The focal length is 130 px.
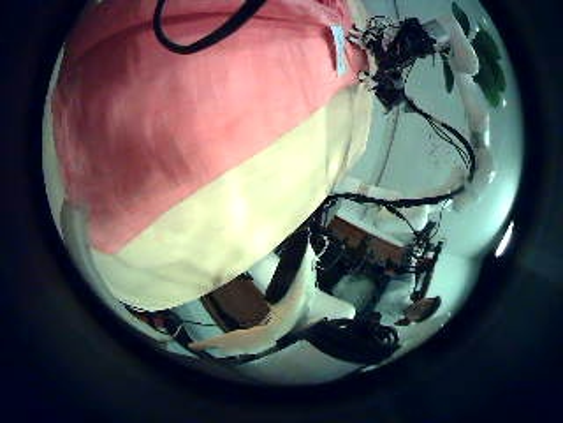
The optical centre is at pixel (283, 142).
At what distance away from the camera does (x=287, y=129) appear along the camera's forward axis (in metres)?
0.173

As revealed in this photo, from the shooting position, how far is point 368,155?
1177mm

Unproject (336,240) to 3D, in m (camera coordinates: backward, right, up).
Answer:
(-0.394, 0.194, -0.356)

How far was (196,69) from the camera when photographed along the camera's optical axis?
0.284 feet

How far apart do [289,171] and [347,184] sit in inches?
16.01

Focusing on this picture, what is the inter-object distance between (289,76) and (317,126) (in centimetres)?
13.4

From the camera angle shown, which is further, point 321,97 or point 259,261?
point 259,261

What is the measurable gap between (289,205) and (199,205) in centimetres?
19.0

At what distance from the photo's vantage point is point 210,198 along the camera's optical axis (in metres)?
0.140

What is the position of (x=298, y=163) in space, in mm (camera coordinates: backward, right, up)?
(-251, 28, -38)

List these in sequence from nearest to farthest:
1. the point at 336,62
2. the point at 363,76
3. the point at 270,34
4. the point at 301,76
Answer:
the point at 270,34, the point at 301,76, the point at 336,62, the point at 363,76

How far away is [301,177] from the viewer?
27.5 cm

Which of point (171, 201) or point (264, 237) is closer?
point (171, 201)

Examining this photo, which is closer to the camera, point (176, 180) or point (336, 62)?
point (176, 180)

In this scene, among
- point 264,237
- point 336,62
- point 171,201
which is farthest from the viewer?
point 264,237

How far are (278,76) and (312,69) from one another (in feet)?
0.231

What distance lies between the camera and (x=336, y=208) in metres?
1.533

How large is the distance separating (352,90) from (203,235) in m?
0.488

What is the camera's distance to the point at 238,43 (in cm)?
10.4

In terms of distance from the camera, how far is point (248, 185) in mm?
179

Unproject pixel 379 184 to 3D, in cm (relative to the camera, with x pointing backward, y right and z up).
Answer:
(-119.6, 102.3, -44.2)

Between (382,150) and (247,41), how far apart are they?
137.4cm

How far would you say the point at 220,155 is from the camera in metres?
0.116
